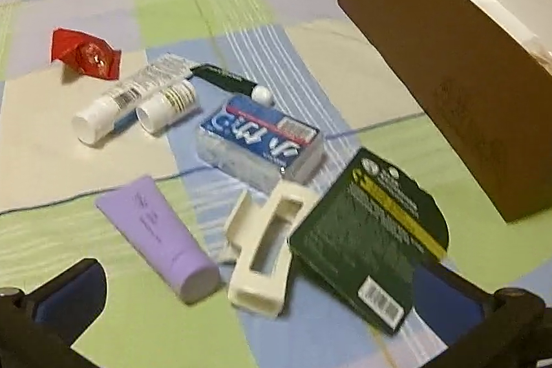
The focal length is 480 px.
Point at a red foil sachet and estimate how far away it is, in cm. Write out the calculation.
Pixel: (77, 50)
Endpoints: (80, 73), (90, 35)
Apparent span = sqrt((90 - 80)^2 + (73 - 35)^2) = 39 px
Physical span: about 3.6 cm
Depth = focal length * physical span / apparent span = 480 * 3.6 / 39 = 44.3 cm
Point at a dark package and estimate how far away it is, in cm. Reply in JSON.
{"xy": [375, 226], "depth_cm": 28.9}
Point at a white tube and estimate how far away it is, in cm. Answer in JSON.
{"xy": [99, 118], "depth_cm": 35.4}
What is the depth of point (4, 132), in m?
0.369
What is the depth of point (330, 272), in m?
0.262
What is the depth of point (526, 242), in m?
0.307
